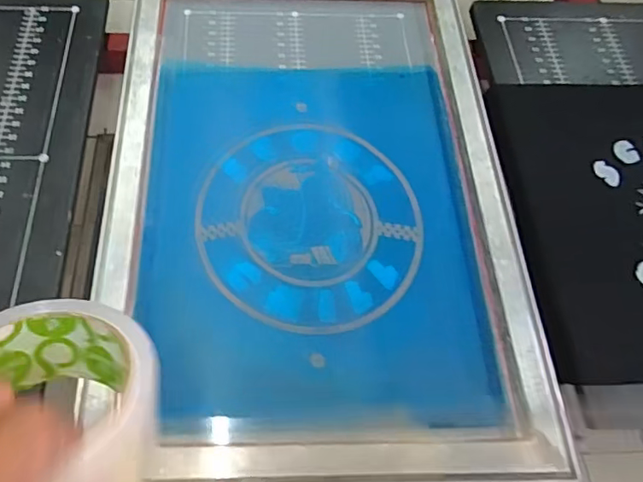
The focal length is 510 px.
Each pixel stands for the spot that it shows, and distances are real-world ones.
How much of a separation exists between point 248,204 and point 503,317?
1.012 feet

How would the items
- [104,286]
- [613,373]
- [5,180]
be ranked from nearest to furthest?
[104,286], [5,180], [613,373]

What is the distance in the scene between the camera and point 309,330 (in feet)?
1.86

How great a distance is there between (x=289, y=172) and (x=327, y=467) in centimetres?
32.3

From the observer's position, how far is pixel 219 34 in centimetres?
70.4

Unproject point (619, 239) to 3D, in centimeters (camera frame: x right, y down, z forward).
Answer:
(36.1, -0.7, 68.4)

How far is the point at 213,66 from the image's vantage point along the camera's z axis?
0.69 metres

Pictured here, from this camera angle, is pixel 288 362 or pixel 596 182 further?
pixel 596 182

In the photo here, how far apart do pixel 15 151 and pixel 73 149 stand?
70mm

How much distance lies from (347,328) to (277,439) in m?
0.13

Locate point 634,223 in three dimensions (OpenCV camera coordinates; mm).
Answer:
(381, -26, 686)

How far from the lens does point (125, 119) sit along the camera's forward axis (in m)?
0.60

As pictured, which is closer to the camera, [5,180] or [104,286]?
[104,286]

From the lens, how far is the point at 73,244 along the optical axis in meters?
0.57

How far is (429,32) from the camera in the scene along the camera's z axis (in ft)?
2.48

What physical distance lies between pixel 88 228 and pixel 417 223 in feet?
1.29

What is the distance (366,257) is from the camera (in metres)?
0.61

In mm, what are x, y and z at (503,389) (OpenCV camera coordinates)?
(183, 149, 583)

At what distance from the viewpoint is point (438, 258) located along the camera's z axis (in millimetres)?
623

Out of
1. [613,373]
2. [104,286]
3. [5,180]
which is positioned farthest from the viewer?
[613,373]

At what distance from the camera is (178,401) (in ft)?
1.75

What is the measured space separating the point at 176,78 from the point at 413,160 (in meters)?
0.34
